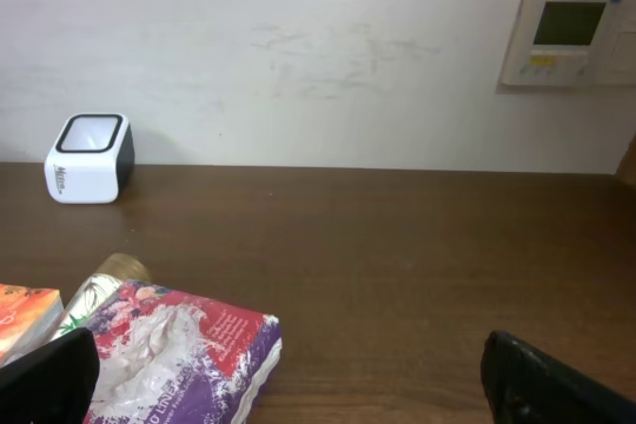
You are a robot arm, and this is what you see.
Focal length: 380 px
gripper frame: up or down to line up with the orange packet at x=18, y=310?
It's down.
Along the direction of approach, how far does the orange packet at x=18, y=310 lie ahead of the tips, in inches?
Close to 5 in.
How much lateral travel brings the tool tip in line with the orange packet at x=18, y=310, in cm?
Looks like 18 cm to the left.
